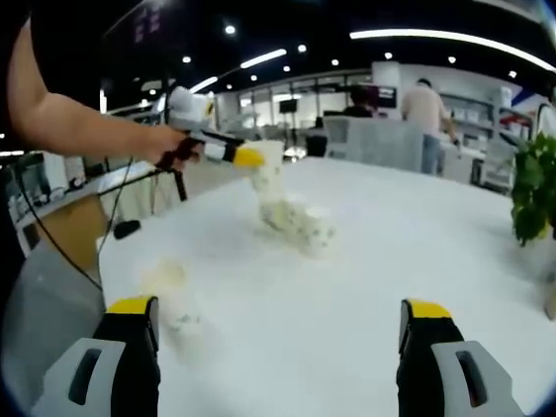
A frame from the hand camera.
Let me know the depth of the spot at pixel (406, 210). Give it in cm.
52 cm
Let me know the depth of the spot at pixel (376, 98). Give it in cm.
241 cm
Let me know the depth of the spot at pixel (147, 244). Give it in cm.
45 cm
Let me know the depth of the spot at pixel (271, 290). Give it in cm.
31 cm
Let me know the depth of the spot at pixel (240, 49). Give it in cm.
355 cm
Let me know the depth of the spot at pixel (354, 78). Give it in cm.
453 cm
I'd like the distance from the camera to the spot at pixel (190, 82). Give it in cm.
487 cm
